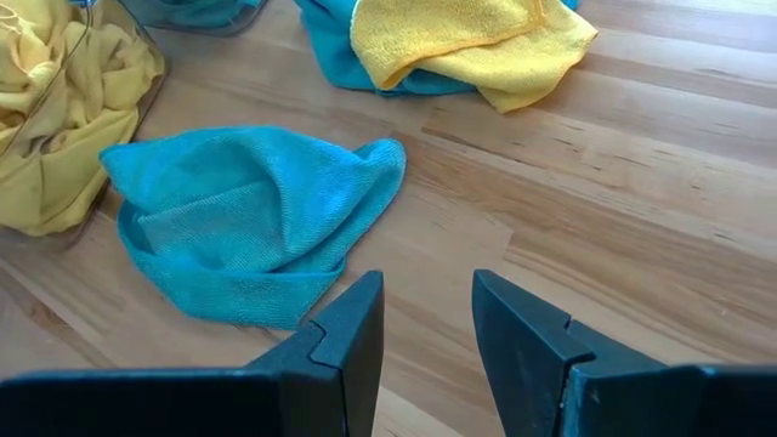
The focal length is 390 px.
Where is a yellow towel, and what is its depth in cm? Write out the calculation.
Pixel: (503, 44)
Endpoints: (358, 56), (582, 56)
Size in pixels = 582 - 358 = 224 px
True size ≈ 16.2 cm
Depth = focal length * true size / size in pixels = 390 * 16.2 / 224 = 28.2 cm
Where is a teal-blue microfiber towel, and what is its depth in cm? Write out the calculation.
Pixel: (255, 200)
Endpoints: (235, 323), (256, 127)
Size in pixels = sqrt((256 - 235)^2 + (323 - 127)^2) = 197 px
True size ≈ 15.0 cm
Depth = focal length * true size / size in pixels = 390 * 15.0 / 197 = 29.7 cm
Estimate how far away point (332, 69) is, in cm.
34.4
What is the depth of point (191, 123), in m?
0.381
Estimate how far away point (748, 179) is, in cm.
23.8
